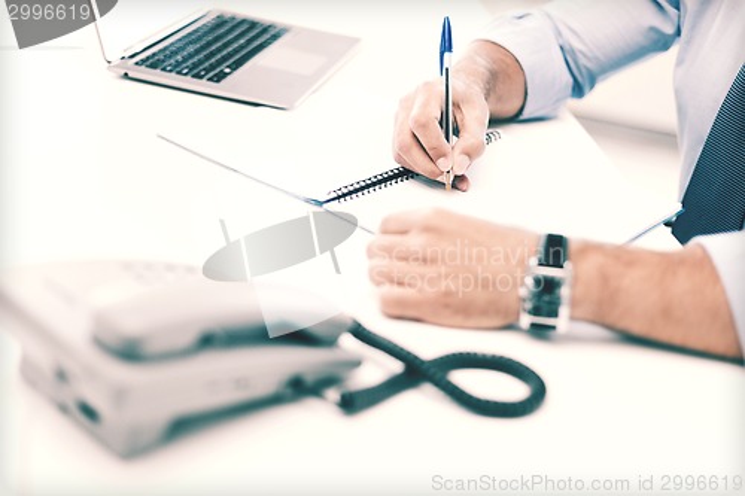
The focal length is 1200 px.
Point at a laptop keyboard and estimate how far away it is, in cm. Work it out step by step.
Location: (215, 48)
Endpoints: (136, 64), (285, 29)
Size in the image = √((285 − 136)² + (64 − 29)²) = 153 px
Actual size ≈ 14.3 cm
Distance from the camera = focal length × actual size / size in the image = 1200 × 14.3 / 153 = 112.2 cm
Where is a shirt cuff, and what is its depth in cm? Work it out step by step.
Location: (534, 60)
Endpoints: (513, 14), (558, 112)
Size in the image = √((558 − 513)² + (112 − 14)²) = 108 px
Actual size ≈ 10.0 cm
Distance from the camera = focal length × actual size / size in the image = 1200 × 10.0 / 108 = 111.1 cm
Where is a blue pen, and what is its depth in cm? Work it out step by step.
Location: (447, 93)
Endpoints: (446, 17), (449, 189)
Size in the image = √((449 − 446)² + (189 − 17)²) = 172 px
Actual size ≈ 13.1 cm
Distance from the camera = focal length × actual size / size in the image = 1200 × 13.1 / 172 = 91.4 cm
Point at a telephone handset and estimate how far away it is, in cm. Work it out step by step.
Location: (213, 319)
Endpoints: (94, 325), (350, 319)
Size in the image = √((350 − 94)² + (325 − 319)²) = 256 px
Actual size ≈ 14.5 cm
Distance from the camera = focal length × actual size / size in the image = 1200 × 14.5 / 256 = 68.0 cm
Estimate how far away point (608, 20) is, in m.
1.155
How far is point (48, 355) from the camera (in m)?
0.674
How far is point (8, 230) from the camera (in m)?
0.837
